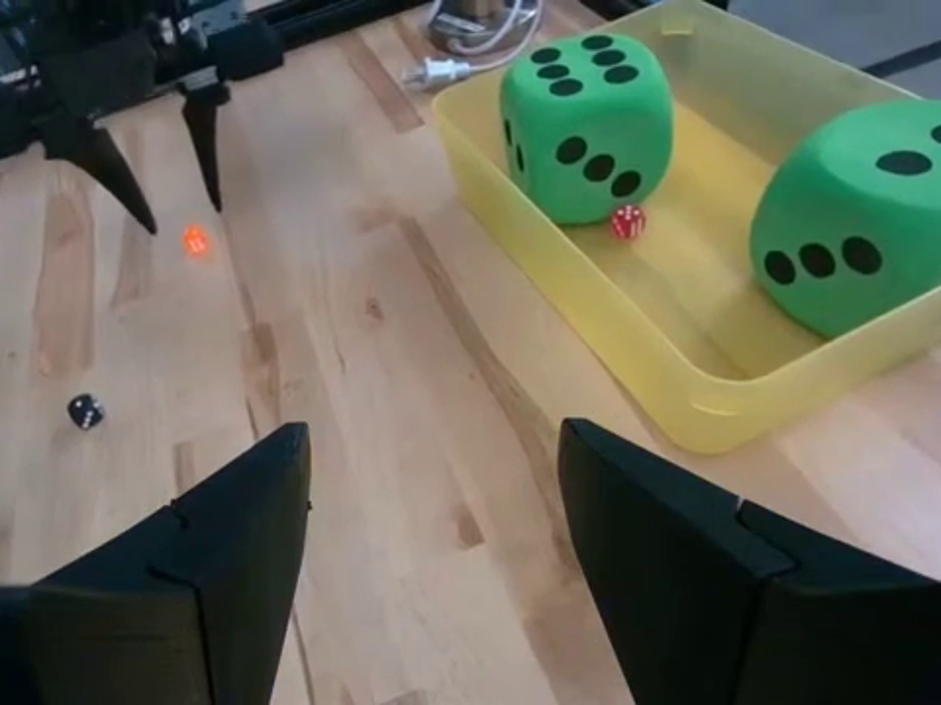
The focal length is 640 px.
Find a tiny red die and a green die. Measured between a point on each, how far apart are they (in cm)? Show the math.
Tiny red die: at (630, 216), depth ~ 36.3 cm
Green die: at (585, 91), depth ~ 32.4 cm
Difference in the image plane ~ 6.7 cm
Depth difference = 36.3 - 32.4 = 3.9 cm
Distance = sqrt(difference in the image plane**2 + depth difference**2) = sqrt(6.7**2 + 3.9**2) = 7.8 cm
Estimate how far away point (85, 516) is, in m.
0.320
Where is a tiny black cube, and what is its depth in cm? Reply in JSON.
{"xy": [85, 410], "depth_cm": 35.2}
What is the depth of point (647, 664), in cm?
8.0
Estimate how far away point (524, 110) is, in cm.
33.6
